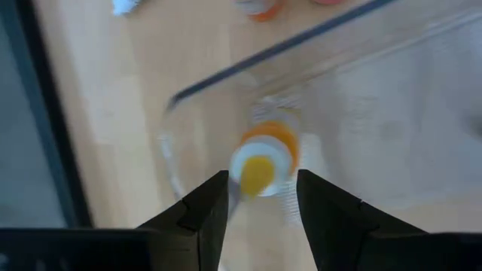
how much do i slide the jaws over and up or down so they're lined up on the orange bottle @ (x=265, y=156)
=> 0 millimetres left, then 10 millimetres up.
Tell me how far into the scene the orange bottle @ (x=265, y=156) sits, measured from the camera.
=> 110 millimetres.
